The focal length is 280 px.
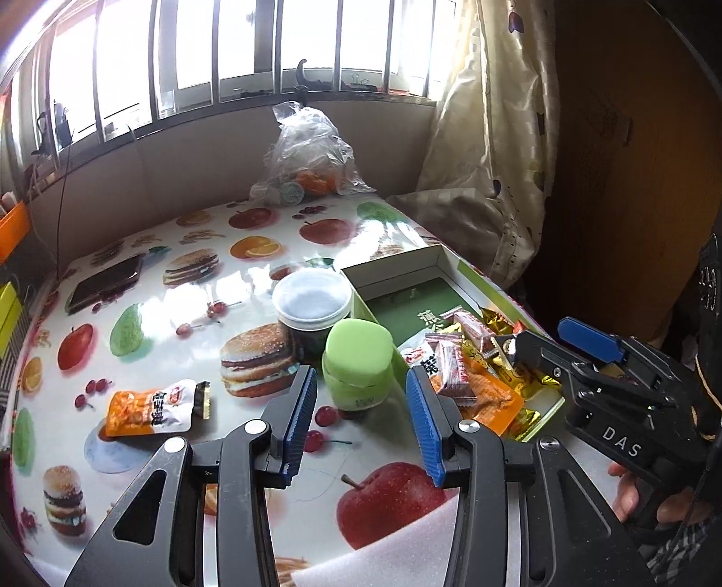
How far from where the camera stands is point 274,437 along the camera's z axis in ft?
0.24

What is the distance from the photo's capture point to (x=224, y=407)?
0.21 m

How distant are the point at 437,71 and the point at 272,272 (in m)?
0.74

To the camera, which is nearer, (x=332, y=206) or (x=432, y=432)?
(x=432, y=432)

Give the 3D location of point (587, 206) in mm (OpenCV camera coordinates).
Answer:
(663, -282, 563)

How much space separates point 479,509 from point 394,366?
19.3 centimetres

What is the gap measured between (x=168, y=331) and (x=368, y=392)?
24.4 cm

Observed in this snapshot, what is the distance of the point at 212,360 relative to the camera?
250 mm

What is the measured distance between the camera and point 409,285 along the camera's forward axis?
0.34 meters

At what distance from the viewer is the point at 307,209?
497 mm

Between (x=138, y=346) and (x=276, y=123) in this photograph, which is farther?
(x=276, y=123)

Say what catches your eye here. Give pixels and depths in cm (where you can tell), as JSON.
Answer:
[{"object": "phone", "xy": [105, 281]}, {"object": "clear plastic bag", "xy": [312, 153]}, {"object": "open green box", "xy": [397, 257], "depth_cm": 32.9}, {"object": "green-lidded jar", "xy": [358, 361], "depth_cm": 18.6}, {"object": "white lid", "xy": [312, 300], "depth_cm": 23.4}]

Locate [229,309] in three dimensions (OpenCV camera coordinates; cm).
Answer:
(-15.2, 0.7, 30.1)

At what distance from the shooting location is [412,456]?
0.20 meters

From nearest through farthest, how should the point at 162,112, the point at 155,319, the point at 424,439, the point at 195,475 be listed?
the point at 195,475
the point at 424,439
the point at 155,319
the point at 162,112

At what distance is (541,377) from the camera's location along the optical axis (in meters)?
0.23

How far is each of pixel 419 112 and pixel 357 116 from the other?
0.20 metres

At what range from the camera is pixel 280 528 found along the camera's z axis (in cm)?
14.7
